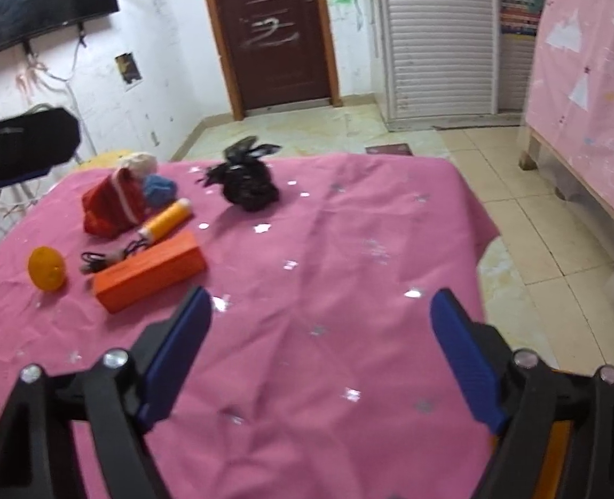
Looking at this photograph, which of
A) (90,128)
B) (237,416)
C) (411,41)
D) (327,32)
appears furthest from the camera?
(327,32)

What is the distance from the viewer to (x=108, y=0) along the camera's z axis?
110.7cm

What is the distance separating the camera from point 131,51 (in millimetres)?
1513

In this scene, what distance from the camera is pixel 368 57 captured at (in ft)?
7.103

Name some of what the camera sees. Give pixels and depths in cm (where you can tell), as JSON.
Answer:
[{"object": "yellow disc", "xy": [46, 268], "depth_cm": 23.2}, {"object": "pink table", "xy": [315, 353], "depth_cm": 17.7}, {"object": "yellow bin", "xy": [548, 480]}, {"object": "orange box", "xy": [149, 271], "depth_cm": 21.8}, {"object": "orange spool", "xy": [165, 220], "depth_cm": 27.8}, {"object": "red cloth pouch", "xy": [112, 201], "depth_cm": 28.9}]

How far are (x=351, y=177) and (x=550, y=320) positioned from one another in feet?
3.335

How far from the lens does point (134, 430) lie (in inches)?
2.12

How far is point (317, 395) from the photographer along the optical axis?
0.520 feet

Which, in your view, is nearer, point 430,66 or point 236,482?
point 236,482

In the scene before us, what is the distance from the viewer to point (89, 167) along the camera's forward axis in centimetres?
102.2

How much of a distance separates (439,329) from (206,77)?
2.776 meters

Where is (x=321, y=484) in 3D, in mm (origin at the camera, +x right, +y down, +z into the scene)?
(5, 110, 124)

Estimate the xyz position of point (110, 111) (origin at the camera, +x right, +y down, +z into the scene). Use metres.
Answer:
(-1.063, -0.696, 1.410)

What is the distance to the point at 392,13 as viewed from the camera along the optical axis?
4.730ft

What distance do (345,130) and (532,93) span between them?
126.2cm

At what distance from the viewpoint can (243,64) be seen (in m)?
2.297

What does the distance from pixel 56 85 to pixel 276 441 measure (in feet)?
5.208

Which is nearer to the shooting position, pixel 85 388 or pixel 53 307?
pixel 85 388
